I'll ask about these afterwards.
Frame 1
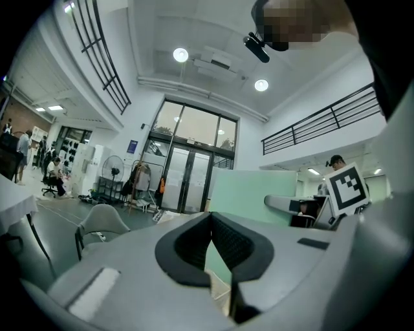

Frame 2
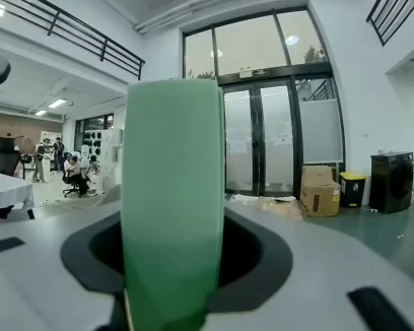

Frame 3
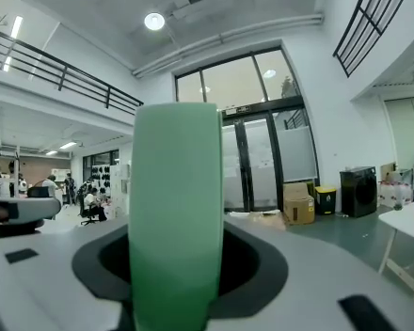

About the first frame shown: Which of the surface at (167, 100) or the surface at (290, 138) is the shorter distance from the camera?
the surface at (290, 138)
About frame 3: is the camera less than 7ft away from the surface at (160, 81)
no
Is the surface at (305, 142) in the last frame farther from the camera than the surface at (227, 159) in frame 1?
no
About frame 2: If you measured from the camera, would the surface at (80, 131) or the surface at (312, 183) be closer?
the surface at (312, 183)
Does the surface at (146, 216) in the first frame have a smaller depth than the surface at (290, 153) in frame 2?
yes
